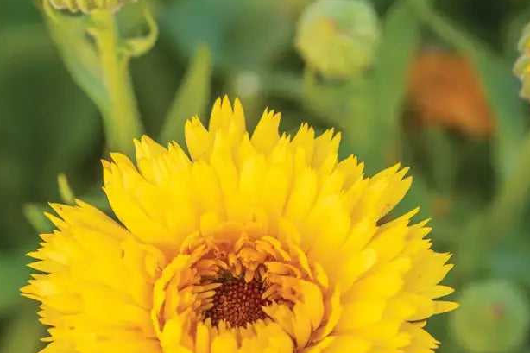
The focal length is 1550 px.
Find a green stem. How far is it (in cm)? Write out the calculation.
Location: (118, 91)
Opposite edges: (106, 15), (127, 153)
Size in the image = sqrt((127 - 106)^2 + (153 - 15)^2) = 140 px
Physical size ≈ 2.3 cm
Distance = focal length * physical size / size in the image = 1550 * 2.3 / 140 = 25.5 cm
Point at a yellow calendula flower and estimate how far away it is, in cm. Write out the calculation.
Location: (238, 299)
Opposite edges: (52, 330), (445, 261)
Size in the image = sqrt((445 - 52)^2 + (330 - 261)^2) = 399 px
Physical size ≈ 5.8 cm
Distance = focal length * physical size / size in the image = 1550 * 5.8 / 399 = 22.5 cm
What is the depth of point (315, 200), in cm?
22.8
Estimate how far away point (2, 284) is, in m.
0.304
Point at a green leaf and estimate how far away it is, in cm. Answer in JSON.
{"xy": [388, 80], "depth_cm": 28.7}
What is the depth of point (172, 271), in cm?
22.6
